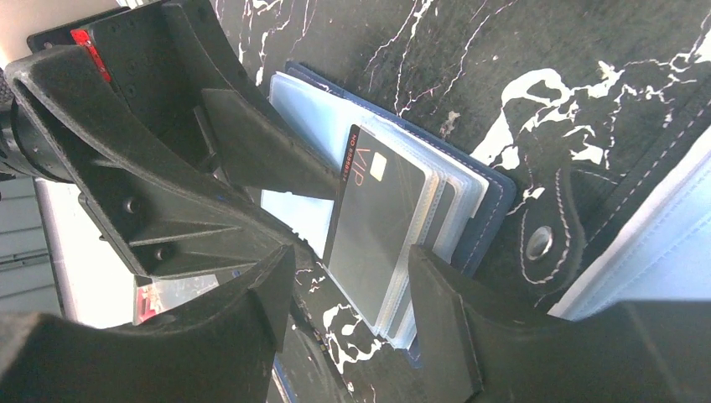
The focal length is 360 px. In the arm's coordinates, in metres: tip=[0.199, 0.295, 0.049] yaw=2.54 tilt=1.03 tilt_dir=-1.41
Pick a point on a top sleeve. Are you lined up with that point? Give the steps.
Top sleeve: pixel (377, 218)
Where the gripper would land if it went straight down: (388, 240)
Offset right in the image ≈ -0.008 m
Offset up in the image ≈ 0.009 m
Image right, in the arm's axes = (cos(yaw), sin(yaw)) = (cos(2.54), sin(2.54)) = (-0.824, 0.566)
Image up, in the arm's axes = (-sin(yaw), cos(yaw)) = (-0.566, -0.824)
Move = offset right × image right + offset up × image up = -0.008 × (-0.824, 0.566) + 0.009 × (-0.566, -0.824) = (0.001, -0.012) m
New position = tip + move = (0.199, 0.295) + (0.001, -0.012) = (0.200, 0.283) m
Distance to move = √(0.001² + (-0.012)²) = 0.012 m
Lined up (within 0.02 m)? 0.012 < 0.02, so yes
